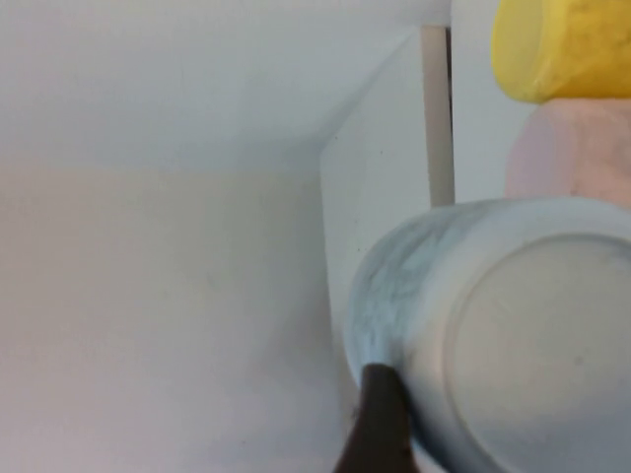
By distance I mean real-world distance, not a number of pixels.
1. Distance from pixel [51, 305] to pixel [357, 23]? A rough figure will do. Tell me briefly.
About 1.1 m.
2. Of pixel [51, 305] and pixel [120, 87], which one is farther from the camera? Answer in a sentence.
It would be pixel [51, 305].
3. Checking: how far is pixel [357, 23] from my camera right now? A rough figure will do. Tell me briefly.
Around 0.7 m.
4. What's the camera's distance to pixel [146, 193]? A rough figure will do. Tell me briefly.
Depth: 1.5 m.
5. Tell me how far into the scene pixel [285, 441] sits, measured from the camera. A rough figure will do. Tell me briefly.
Close to 1.5 m.
6. How far into the scene is pixel [55, 441], counting from the camera? A rough figure will do. Tell me briefly.
1.4 m.
